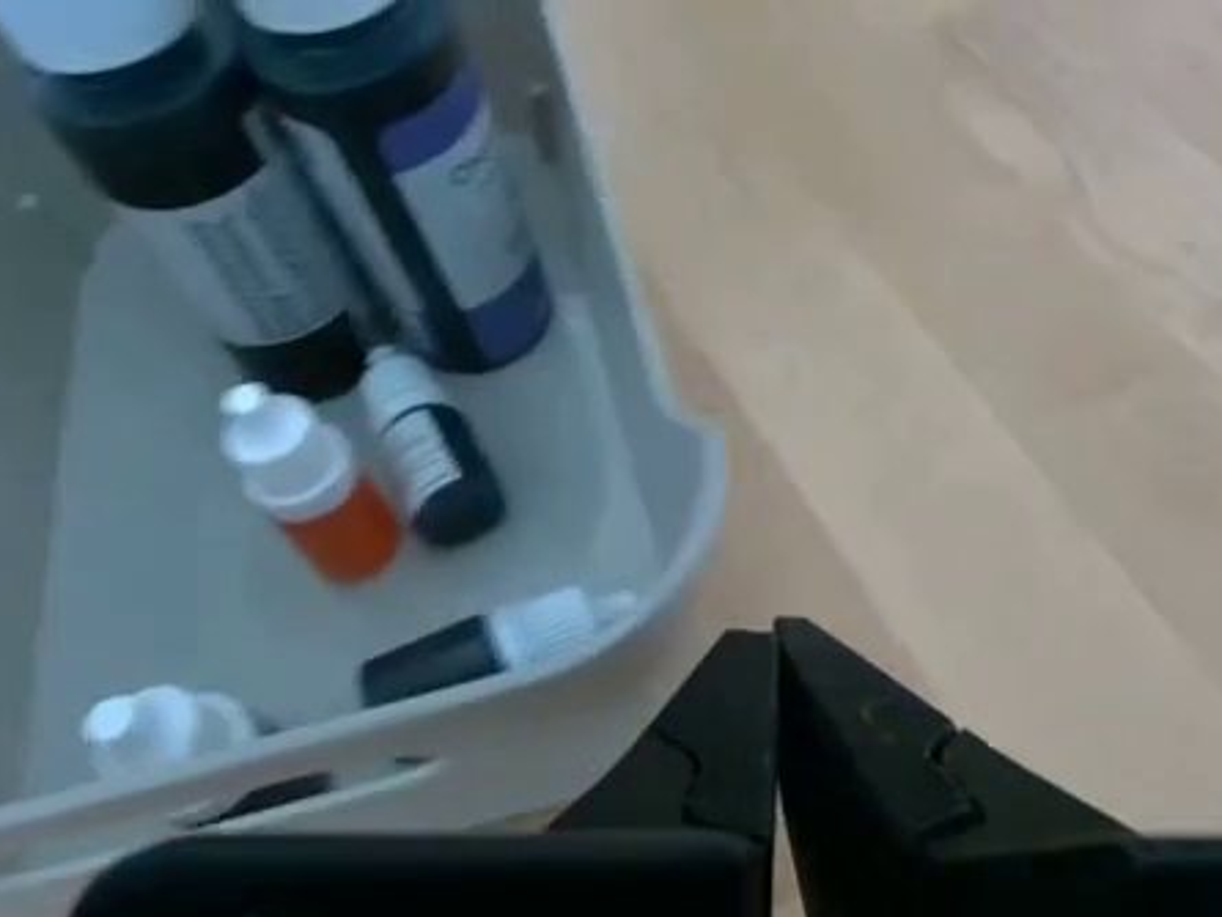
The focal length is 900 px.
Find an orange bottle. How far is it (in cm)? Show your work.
Position in the image: (292, 457)
Edge pixels: (269, 515), (348, 439)
Apparent size = sqrt((348 - 269)^2 + (515 - 439)^2) = 110 px
Real size ≈ 1.9 cm
Distance = focal length * real size / apparent size = 900 * 1.9 / 110 = 15.5 cm
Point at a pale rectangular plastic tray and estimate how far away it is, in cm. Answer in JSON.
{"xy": [182, 602], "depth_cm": 18.0}
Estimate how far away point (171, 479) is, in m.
0.20
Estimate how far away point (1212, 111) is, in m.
0.23
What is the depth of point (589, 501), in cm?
18.5
